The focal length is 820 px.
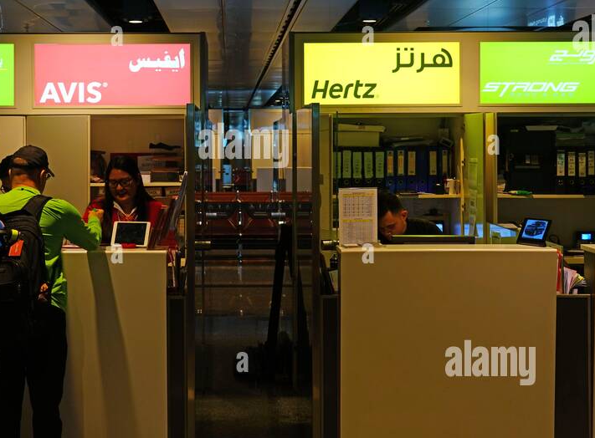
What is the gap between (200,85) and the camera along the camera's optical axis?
610 centimetres

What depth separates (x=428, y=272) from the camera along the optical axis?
4124mm

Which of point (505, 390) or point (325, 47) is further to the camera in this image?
point (325, 47)

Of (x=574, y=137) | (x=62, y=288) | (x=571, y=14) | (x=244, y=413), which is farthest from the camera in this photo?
(x=571, y=14)

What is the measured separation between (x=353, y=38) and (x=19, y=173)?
10.3 feet

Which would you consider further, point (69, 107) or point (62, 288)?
point (69, 107)

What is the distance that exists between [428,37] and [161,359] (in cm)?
330

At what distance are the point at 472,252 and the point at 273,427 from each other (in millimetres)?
1714

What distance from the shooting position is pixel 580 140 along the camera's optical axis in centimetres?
662

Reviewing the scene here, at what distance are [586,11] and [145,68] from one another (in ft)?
23.3

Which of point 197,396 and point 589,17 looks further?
point 589,17

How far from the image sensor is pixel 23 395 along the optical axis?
3983 mm

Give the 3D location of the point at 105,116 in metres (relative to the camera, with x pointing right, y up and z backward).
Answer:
(-1.53, 0.82, -6.48)

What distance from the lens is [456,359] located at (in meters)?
4.15

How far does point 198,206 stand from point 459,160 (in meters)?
2.86

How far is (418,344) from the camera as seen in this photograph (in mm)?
4147

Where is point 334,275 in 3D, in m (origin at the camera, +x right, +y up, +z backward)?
(0.19, -0.30, -4.39)

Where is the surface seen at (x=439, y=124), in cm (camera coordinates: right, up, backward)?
(112, 76, -660)

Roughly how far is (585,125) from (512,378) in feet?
10.5

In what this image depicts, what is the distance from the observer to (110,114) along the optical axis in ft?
19.8

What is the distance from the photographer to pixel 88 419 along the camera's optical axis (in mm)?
4067

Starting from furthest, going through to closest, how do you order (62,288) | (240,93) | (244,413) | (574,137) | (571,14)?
(240,93) > (571,14) > (574,137) > (244,413) > (62,288)

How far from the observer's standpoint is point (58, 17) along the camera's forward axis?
10475mm
